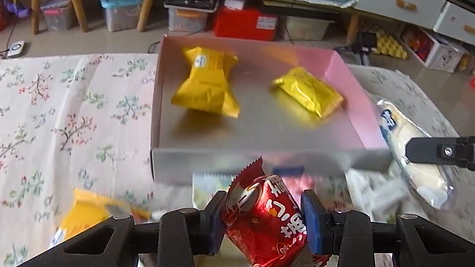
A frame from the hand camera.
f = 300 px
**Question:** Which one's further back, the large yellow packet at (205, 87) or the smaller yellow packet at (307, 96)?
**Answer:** The smaller yellow packet

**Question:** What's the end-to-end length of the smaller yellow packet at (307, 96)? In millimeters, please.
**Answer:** Approx. 81mm

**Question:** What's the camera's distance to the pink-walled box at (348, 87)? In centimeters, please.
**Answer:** Approx. 41cm

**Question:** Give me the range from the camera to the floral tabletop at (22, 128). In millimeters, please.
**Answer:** Approx. 262mm

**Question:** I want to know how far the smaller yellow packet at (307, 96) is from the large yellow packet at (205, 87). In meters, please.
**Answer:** Approx. 0.13m

